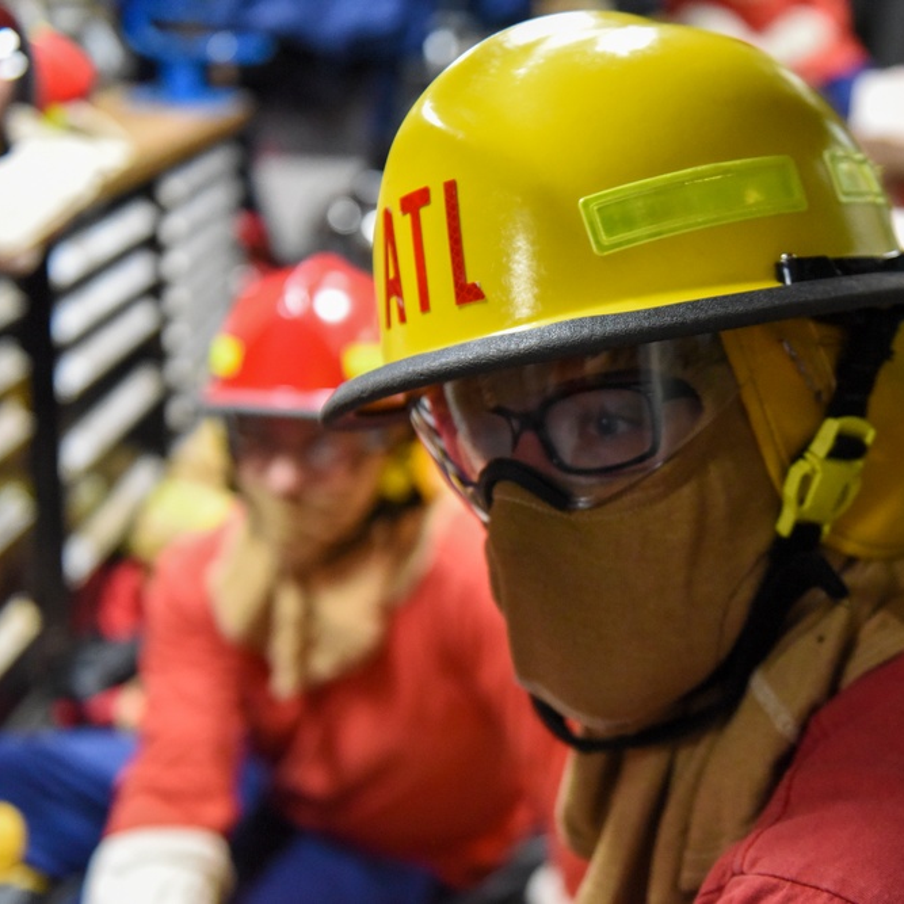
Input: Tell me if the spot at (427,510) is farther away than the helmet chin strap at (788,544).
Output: Yes.
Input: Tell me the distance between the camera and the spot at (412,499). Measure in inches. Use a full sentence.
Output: The photo places the spot at (412,499) at a depth of 51.7 inches.
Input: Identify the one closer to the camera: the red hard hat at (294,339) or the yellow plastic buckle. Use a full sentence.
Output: Between the yellow plastic buckle and the red hard hat at (294,339), the nearer to the camera turns out to be the yellow plastic buckle.
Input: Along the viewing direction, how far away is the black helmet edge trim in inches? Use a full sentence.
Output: From the viewpoint of this photo, the black helmet edge trim is 28.5 inches away.
